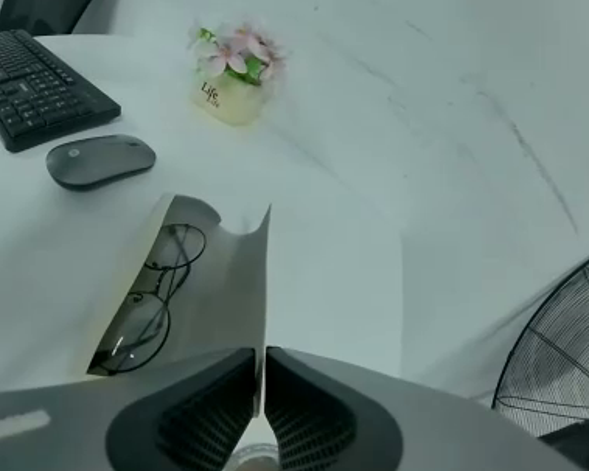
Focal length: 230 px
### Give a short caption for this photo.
Gripper holding paper over a white desk

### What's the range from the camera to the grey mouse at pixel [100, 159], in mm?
164

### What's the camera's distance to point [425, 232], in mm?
481

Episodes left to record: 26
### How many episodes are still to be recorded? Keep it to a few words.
26 episodes

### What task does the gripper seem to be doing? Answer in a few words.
Lifting paper off the glasses

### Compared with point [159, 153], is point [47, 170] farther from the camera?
no

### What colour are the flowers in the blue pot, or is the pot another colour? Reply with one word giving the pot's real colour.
Yellow

